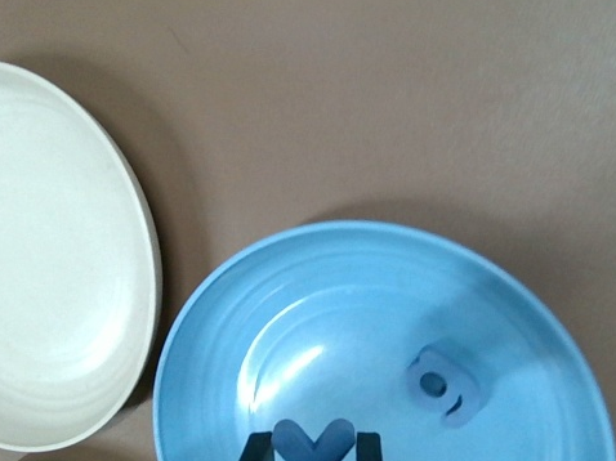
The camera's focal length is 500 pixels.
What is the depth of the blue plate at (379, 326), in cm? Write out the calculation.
Real span ≈ 18.5 cm
Opposite edges: (165, 346), (606, 411)
Apparent span = √((606 − 165)² + (411 − 346)²) = 446 px
Depth = focal length × real span / apparent span = 500 × 18.5 / 446 = 20.7 cm
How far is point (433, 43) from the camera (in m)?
0.20
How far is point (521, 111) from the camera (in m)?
0.20
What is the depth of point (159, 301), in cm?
23.4
